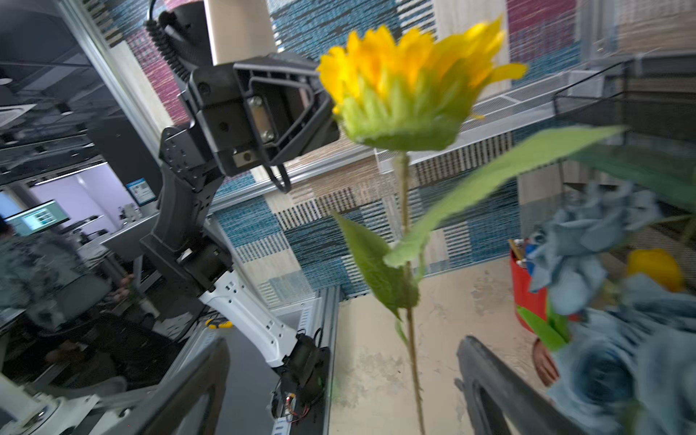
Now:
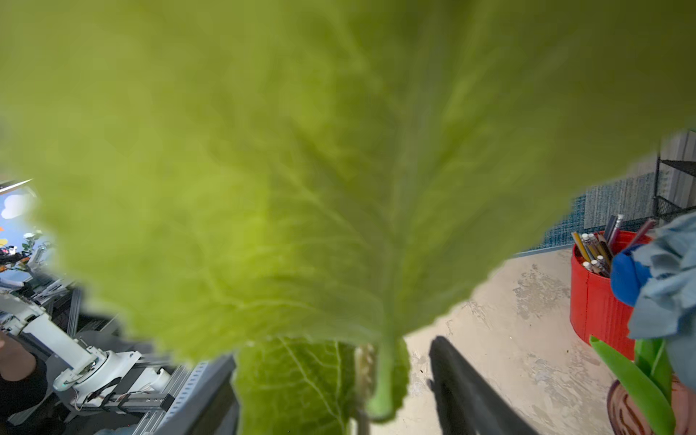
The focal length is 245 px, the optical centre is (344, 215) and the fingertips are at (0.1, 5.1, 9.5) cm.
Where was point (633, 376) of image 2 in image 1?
[545, 329]
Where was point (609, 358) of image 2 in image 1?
[531, 321]
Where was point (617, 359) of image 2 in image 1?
[535, 320]
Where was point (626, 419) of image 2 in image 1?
[545, 364]
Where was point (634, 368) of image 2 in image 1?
[546, 325]
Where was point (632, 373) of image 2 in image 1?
[544, 328]
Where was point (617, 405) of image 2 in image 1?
[539, 357]
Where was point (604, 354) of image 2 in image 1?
[528, 318]
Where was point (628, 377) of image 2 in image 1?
[542, 331]
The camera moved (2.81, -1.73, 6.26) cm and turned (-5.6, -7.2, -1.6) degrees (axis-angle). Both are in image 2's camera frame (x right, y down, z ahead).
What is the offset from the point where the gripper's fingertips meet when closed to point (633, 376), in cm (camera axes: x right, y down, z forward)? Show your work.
Same point in image 1: (545, 329)
Lens distortion: small
Without the rotation = (545, 329) rotated by (5.6, 7.2, 1.6) degrees = (588, 319)
Parallax in y = 319 - 376 = -57 px
Pixels from centre = 319 - 215 = 104 px
Depth = (focal length * move down - pixels from centre * move ahead) / parallax = (245 * (-1.73) - 104 * 6.26) / (-57) = (-423.85 - 651.04) / (-57) = -1074.89 / (-57) = 18.9 cm
Right of the camera ~ 22.4 cm
Down from the camera ~ 11.6 cm
From the fingertips = (right, down, depth) - fingertips = (22.4, 11.6, 18.9) - (0.1, 5.1, 9.5) = (22.3, 6.5, 9.4) cm
Between the fingers? no
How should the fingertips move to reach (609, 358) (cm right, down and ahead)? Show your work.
Same point in image 1: (531, 321)
Lens distortion: small
Without the rotation = (531, 321) rotated by (5.6, 7.2, 1.6) degrees = (573, 309)
Parallax in y = 309 - 358 = -49 px
Pixels from centre = 309 - 215 = 94 px
Depth = (focal length * move down - pixels from centre * move ahead) / parallax = (245 * (-1.73) - 94 * 6.26) / (-49) = (-423.85 - 588.44) / (-49) = -1012.29 / (-49) = 20.7 cm
Right of the camera ~ 22.5 cm
Down from the camera ~ 11.4 cm
From the fingertips = (right, down, depth) - fingertips = (22.5, 11.4, 20.7) - (0.1, 5.1, 9.5) = (22.4, 6.3, 11.2) cm
Between the fingers? no
